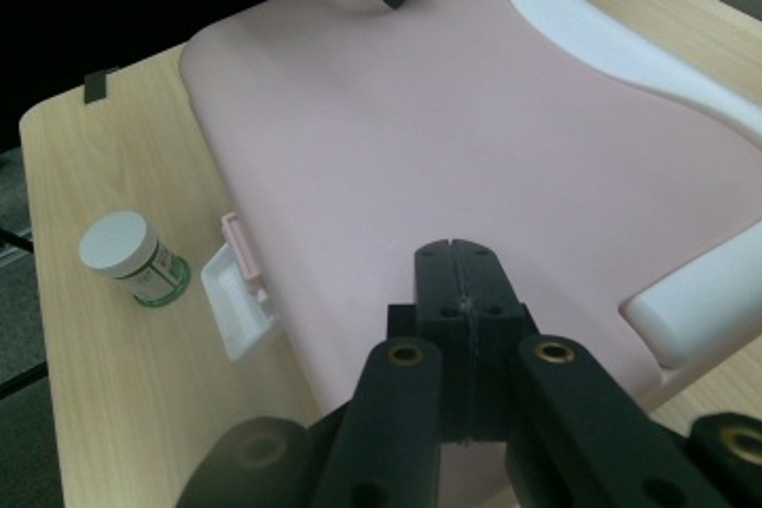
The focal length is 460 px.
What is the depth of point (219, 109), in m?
0.17
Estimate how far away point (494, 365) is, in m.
0.08
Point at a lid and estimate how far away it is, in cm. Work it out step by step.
Location: (119, 240)
Edge pixels: (94, 268), (143, 219)
Apparent size = sqrt((143 - 94)^2 + (268 - 219)^2) = 69 px
Physical size: about 3.8 cm
Depth = focal length * physical size / apparent size = 460 * 3.8 / 69 = 25.3 cm
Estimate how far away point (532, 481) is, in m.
0.07
